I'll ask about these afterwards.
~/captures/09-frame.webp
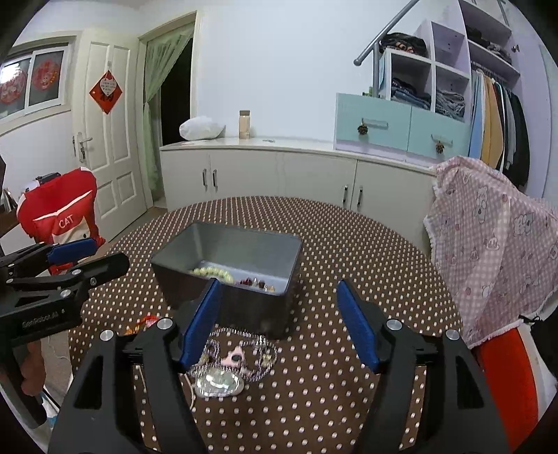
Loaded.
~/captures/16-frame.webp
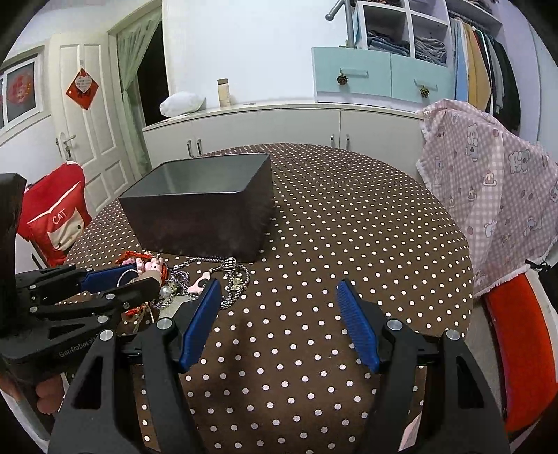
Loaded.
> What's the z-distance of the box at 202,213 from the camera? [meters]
0.16 meters.
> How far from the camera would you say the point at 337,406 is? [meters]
0.09 meters.
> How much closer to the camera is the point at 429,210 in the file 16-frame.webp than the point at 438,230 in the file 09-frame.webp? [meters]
0.60 meters.
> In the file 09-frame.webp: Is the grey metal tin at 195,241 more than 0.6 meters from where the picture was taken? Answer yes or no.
No.
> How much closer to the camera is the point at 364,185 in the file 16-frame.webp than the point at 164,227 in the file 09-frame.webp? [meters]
0.10 meters.
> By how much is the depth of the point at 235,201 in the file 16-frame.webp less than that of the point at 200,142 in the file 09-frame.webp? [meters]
1.05 meters.
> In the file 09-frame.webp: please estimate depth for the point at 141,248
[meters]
0.32 meters.
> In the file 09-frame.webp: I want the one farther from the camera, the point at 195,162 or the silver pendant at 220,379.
The point at 195,162.
